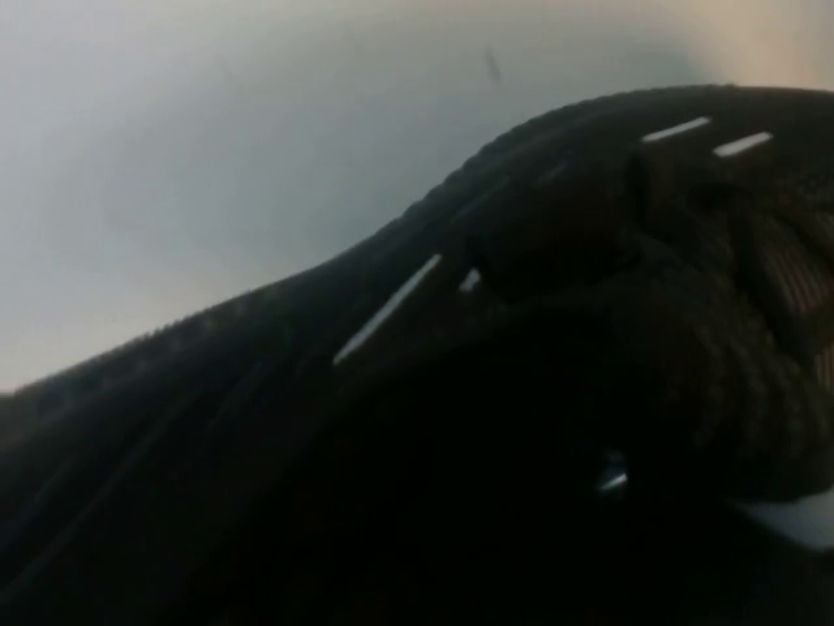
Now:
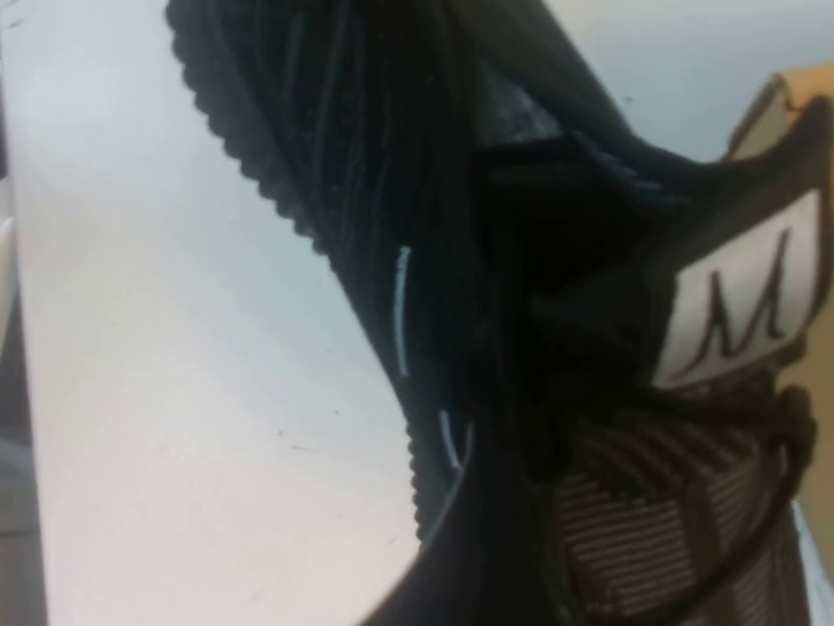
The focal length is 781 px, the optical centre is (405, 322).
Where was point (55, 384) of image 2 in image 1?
out of view
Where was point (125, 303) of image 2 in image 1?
out of view
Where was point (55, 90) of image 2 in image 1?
out of view
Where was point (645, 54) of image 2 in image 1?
out of view
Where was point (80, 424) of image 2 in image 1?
out of view
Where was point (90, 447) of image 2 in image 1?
out of view
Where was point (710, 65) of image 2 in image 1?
out of view
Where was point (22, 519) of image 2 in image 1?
out of view
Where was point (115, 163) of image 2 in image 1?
out of view
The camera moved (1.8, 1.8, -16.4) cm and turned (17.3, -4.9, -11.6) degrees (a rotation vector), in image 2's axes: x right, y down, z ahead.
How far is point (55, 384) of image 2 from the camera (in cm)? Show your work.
Match in image 1: out of view, so can't triangulate
Depth ≈ 42.7 cm
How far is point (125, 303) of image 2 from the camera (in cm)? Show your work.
Match in image 1: out of view, so can't triangulate
Depth ≈ 44.3 cm
